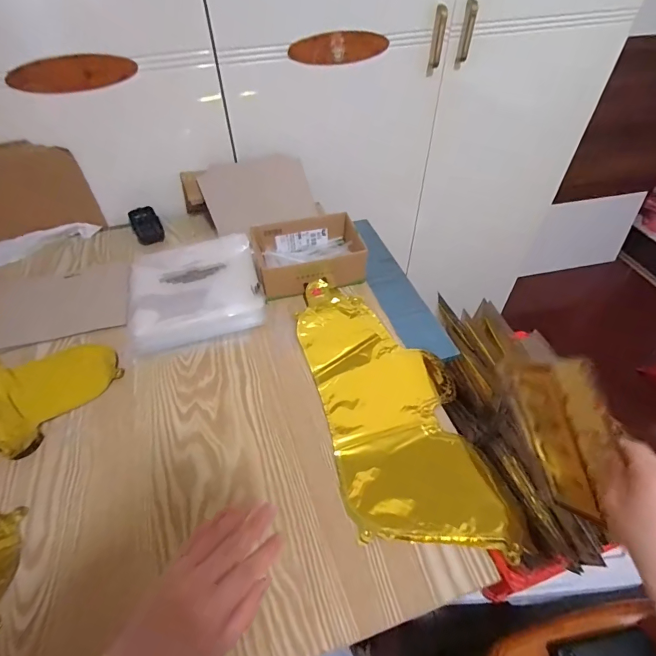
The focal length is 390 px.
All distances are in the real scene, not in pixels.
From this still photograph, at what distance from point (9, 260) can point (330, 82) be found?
0.735 metres

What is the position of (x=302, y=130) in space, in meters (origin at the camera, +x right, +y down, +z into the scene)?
(-0.057, -0.450, 0.889)

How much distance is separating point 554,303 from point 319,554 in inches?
89.08

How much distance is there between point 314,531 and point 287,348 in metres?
0.263

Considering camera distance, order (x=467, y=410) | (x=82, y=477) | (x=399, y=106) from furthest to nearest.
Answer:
1. (x=399, y=106)
2. (x=467, y=410)
3. (x=82, y=477)

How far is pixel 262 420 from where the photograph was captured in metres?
0.526

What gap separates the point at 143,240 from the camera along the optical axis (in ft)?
2.594

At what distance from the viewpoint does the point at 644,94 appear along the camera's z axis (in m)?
1.760

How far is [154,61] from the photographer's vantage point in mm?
795

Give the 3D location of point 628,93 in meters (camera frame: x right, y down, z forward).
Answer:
(1.364, -1.067, 1.776)

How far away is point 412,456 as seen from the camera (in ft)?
1.596

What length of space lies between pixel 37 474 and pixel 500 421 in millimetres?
689

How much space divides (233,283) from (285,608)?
48.7 cm

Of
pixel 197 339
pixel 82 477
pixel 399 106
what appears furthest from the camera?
pixel 399 106

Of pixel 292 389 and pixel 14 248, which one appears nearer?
pixel 292 389

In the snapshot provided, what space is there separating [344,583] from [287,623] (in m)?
0.064

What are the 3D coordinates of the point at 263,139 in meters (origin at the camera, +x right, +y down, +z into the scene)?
(-0.142, -0.416, 0.862)

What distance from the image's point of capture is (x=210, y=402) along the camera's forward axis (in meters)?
0.547

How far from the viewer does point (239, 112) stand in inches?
31.45

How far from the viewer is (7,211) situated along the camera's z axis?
2.435ft

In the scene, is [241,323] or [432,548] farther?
[241,323]

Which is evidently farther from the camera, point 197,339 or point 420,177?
point 420,177

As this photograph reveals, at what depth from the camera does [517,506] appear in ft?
1.493
